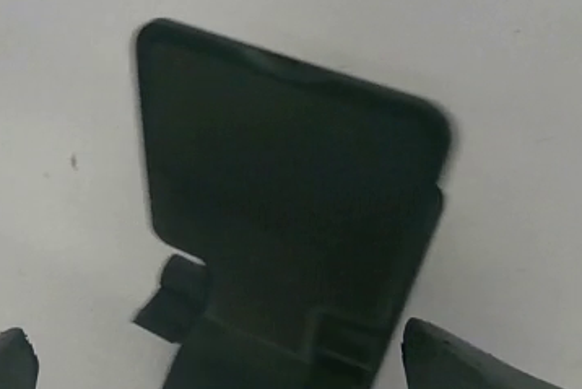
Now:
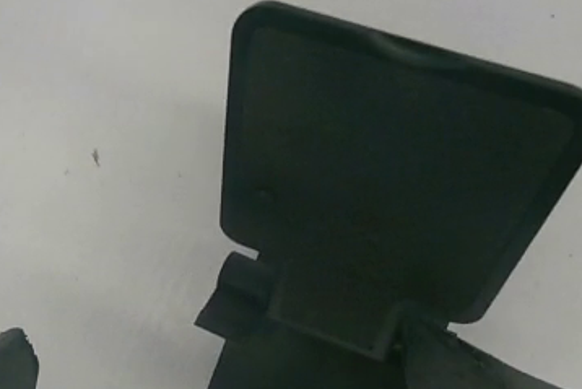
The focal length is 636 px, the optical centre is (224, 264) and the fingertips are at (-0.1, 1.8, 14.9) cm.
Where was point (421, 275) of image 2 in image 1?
[328, 280]
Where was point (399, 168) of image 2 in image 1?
[288, 174]
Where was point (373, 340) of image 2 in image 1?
[298, 343]
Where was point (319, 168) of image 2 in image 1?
[224, 174]
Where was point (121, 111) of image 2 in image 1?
[98, 119]
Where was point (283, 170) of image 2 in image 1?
[195, 175]
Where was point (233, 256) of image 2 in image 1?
[174, 258]
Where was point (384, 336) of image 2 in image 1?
[308, 338]
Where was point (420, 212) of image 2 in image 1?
[314, 217]
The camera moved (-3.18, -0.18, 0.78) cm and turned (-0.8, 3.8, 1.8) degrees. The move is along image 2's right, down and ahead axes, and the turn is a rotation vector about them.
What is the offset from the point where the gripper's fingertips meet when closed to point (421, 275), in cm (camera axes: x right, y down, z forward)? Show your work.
Match in image 1: (328, 280)
Lens distortion: small
Without the rotation = (328, 280) rotated by (0.8, -3.8, -1.8) degrees = (285, 268)
Shift in x = 285 - 421 = -136 px
Pixels from centre = 285 - 224 = 61 px
Depth = (focal length * move right - pixels from centre * move ahead) / shift = (636 * (-3.18) - 61 * 0.78) / (-136) = (-2022.48 - 47.58) / (-136) = -2070.06 / (-136) = 15.2 cm
Right of the camera = (x - centre x) * depth / focal length = (421 - 224) * 15.2 / 636 = 4.7 cm
Down from the camera = (y - centre y) * depth / focal length = (275 - 264) * 15.2 / 636 = 0.3 cm
Offset = (right, down, depth) - fingertips = (4.7, 0.3, 15.2) - (-0.1, 1.8, 14.9) = (4.8, -1.5, 0.3) cm
If I closed now, would that point be between the fingertips? maybe
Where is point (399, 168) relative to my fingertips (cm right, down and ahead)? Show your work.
Match in image 1: (288, 174)
Lens distortion: small
Without the rotation = (288, 174) rotated by (0.8, -3.8, -1.8) degrees = (243, 164)
Shift in x = 243 - 399 = -156 px
Pixels from centre = 243 - 224 = 19 px
Depth = (focal length * move right - pixels from centre * move ahead) / shift = (636 * (-3.18) - 19 * 0.78) / (-156) = (-2022.48 - 14.82) / (-156) = -2037.3 / (-156) = 13.1 cm
Right of the camera = (x - centre x) * depth / focal length = (399 - 224) * 13.1 / 636 = 3.6 cm
Down from the camera = (y - centre y) * depth / focal length = (168 - 264) * 13.1 / 636 = -2.0 cm
Offset = (right, down, depth) - fingertips = (3.6, -2.0, 13.1) - (-0.1, 1.8, 14.9) = (3.7, -3.8, -1.8) cm
If I closed now, would that point be between the fingertips? no
